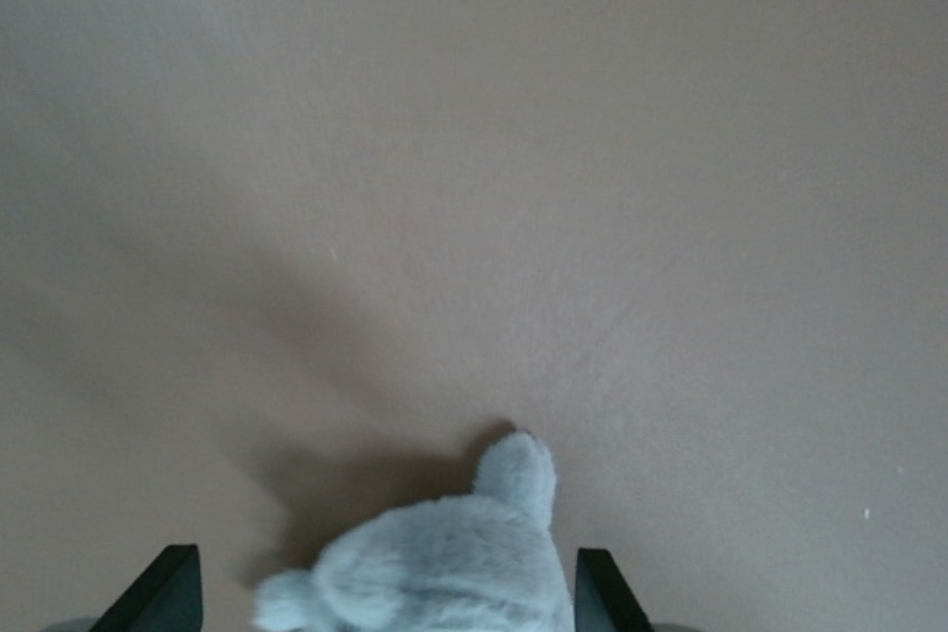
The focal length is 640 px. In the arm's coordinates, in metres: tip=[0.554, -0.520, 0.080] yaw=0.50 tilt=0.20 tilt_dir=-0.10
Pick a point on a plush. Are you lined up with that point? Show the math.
Plush: pixel (440, 601)
Spot straight below the gripper: (365, 466)
Offset right in the picture ≈ 0.017 m
Offset up in the picture ≈ -0.021 m
Picture right, in the arm's axes = (cos(yaw), sin(yaw)) = (cos(0.50), sin(0.50)) = (0.878, 0.479)
Picture up, in the arm's axes = (-sin(yaw), cos(yaw)) = (-0.479, 0.878)
Move = offset right × picture right + offset up × picture up = 0.017 × (0.878, 0.479) + (-0.021) × (-0.479, 0.878) = (0.025, -0.010) m
New position = tip + move = (0.554, -0.520) + (0.025, -0.010) = (0.579, -0.530) m
Length of the move = √(0.025² + (-0.010)²) = 0.027 m
Lined up (within 0.02 m)? 0.027 ≥ 0.02, so no
